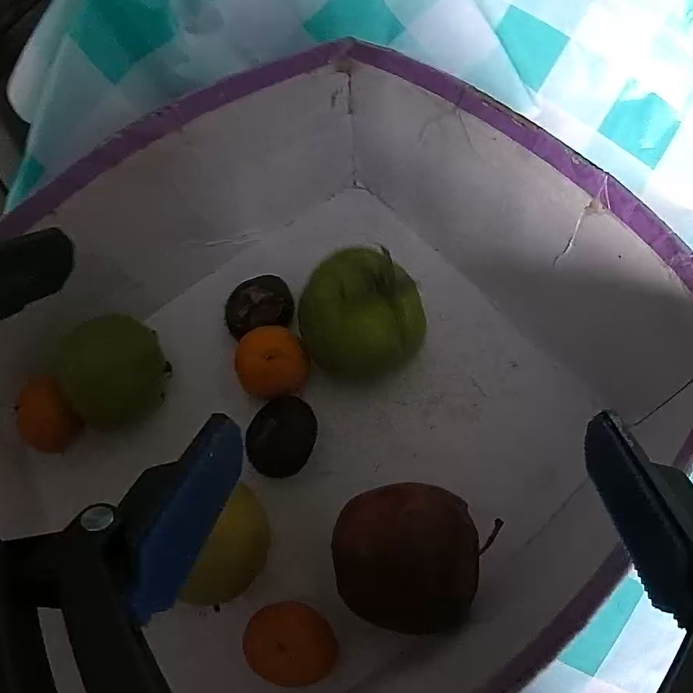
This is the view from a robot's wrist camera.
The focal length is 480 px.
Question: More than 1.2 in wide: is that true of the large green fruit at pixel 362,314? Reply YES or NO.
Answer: YES

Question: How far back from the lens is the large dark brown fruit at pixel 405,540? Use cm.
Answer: About 16.2 cm.

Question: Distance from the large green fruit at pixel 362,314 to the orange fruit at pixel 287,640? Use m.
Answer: Around 0.150 m, point to point.

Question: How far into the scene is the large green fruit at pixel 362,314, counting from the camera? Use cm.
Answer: The camera is 21.6 cm from the large green fruit at pixel 362,314.

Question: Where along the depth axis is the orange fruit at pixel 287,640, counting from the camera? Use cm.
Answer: The orange fruit at pixel 287,640 sits about 15.8 cm away.

